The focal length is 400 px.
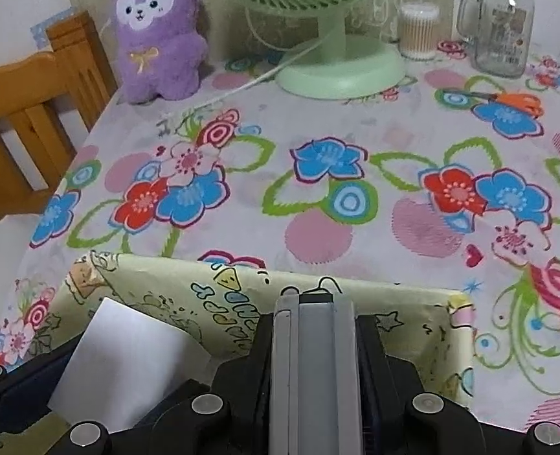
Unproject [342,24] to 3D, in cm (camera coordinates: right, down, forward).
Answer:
(7.3, -25.2, 44.7)

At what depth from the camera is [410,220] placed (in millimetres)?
302

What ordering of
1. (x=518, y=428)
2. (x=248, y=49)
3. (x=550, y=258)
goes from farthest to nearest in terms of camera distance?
1. (x=248, y=49)
2. (x=550, y=258)
3. (x=518, y=428)

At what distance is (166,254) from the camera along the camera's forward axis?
32.6cm

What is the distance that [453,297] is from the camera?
14.9cm

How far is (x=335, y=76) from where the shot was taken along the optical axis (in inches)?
17.67

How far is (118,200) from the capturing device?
0.385 metres

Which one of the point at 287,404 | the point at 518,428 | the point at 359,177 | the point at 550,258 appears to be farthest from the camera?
the point at 359,177

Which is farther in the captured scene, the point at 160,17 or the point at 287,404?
the point at 160,17

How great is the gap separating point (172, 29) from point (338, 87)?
0.758ft

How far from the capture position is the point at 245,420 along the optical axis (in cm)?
7.6

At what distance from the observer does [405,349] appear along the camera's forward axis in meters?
0.177

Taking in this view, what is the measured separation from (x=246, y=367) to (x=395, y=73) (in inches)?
17.93

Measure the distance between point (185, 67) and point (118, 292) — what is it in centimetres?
37.7

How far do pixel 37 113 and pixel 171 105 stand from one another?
30.6cm

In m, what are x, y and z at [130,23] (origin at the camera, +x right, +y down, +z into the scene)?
(-0.203, -0.267, 0.454)

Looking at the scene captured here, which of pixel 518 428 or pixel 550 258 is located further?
pixel 550 258

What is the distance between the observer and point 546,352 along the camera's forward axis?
0.687 ft

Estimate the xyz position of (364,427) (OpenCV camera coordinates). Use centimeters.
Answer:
(1.7, 4.2, 7.5)

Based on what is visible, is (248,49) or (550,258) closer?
(550,258)

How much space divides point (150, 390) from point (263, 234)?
0.218 m

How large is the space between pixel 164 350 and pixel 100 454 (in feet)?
0.172

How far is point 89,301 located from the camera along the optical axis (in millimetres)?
197
